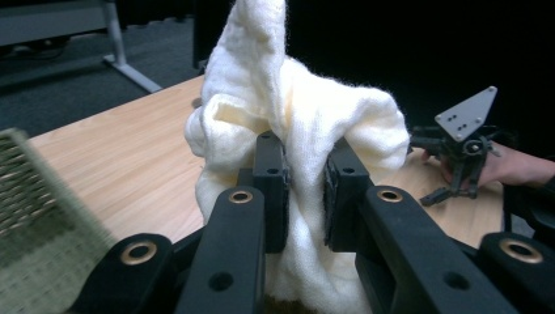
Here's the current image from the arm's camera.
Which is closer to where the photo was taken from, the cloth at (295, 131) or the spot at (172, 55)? The cloth at (295, 131).
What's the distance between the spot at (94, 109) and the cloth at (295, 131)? About 169.9 cm.
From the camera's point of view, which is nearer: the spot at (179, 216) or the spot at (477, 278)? The spot at (477, 278).
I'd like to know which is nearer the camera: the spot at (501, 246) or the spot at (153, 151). The spot at (501, 246).
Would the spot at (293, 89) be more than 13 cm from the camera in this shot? No.
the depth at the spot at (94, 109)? About 147.7 cm.
